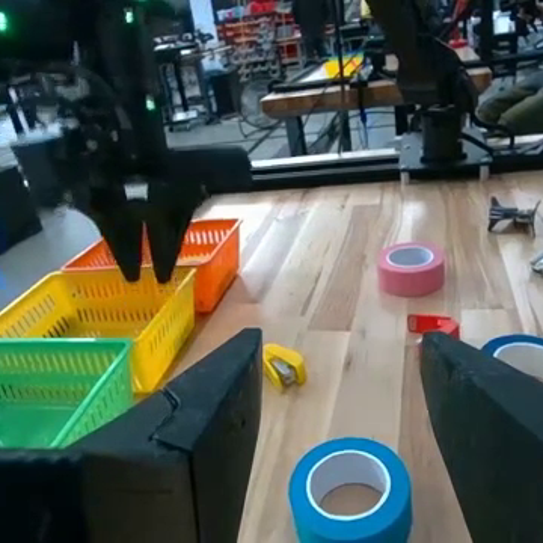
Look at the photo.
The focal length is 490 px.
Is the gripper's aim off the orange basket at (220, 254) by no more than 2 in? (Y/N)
N.

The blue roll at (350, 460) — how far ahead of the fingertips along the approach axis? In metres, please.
Approximately 0.116 m.

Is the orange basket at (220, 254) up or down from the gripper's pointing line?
Down.

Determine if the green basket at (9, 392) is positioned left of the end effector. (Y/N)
Y.

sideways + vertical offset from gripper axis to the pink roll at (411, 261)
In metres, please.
Right: 0.095 m / down: 0.090 m.

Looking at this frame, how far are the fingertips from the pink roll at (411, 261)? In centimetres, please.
Approximately 36.8 cm.

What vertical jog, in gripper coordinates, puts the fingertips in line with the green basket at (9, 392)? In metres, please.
Down: 0.156 m.

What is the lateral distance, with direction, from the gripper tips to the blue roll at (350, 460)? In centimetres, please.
Right: 1.7 cm.

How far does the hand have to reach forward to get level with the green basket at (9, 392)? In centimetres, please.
Approximately 22.2 cm.

